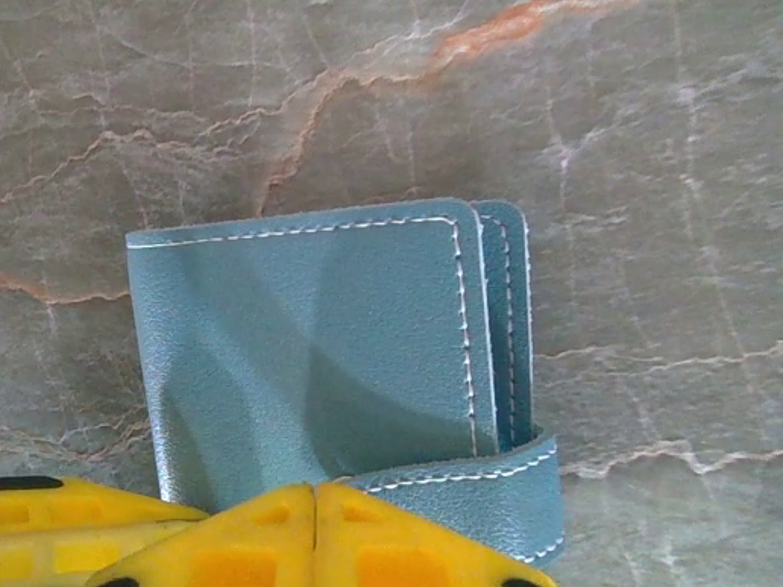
How distant is the strap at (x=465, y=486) from the gripper fingertips? Answer in cm.
That's about 2.4 cm.
